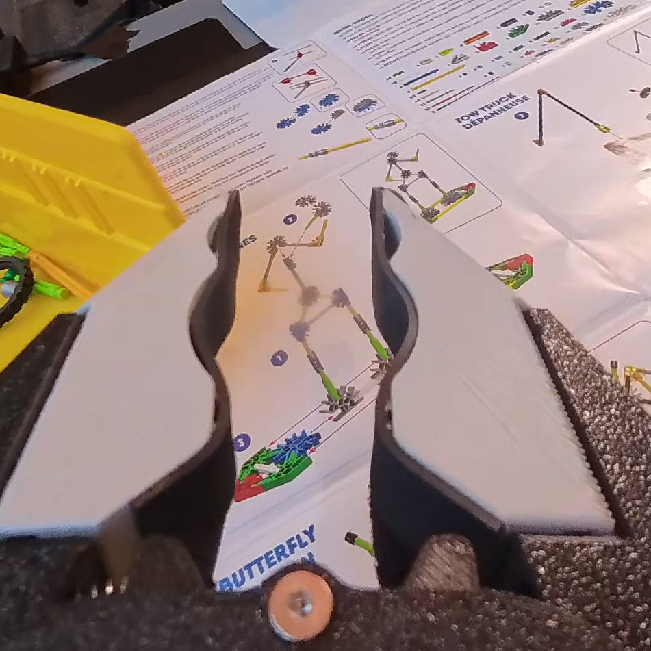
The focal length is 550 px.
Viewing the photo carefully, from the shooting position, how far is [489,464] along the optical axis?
0.073m

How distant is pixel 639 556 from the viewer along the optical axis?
0.065m

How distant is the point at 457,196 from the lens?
250 mm

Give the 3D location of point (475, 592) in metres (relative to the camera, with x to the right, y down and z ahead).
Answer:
(0.015, 0.025, 0.058)

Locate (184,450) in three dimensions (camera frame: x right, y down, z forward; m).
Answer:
(-0.018, 0.015, 0.073)

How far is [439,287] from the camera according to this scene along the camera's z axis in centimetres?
10.1

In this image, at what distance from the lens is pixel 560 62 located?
0.289 meters

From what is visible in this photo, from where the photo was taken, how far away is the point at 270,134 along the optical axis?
311 millimetres

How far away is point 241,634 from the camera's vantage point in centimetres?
5.4

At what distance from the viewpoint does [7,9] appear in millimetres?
2761

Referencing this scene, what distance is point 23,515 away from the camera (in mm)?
66
